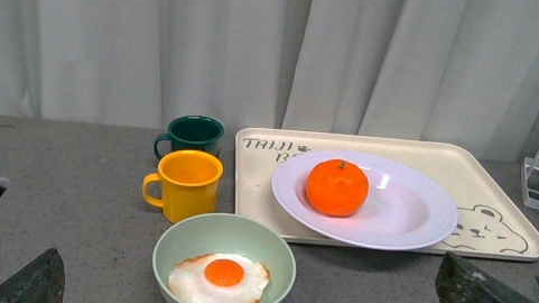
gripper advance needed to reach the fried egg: 0.25 m.
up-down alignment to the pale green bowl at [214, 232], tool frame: Down 0.22 m.
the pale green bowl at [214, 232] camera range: 0.48 m.
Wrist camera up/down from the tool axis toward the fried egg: Down.
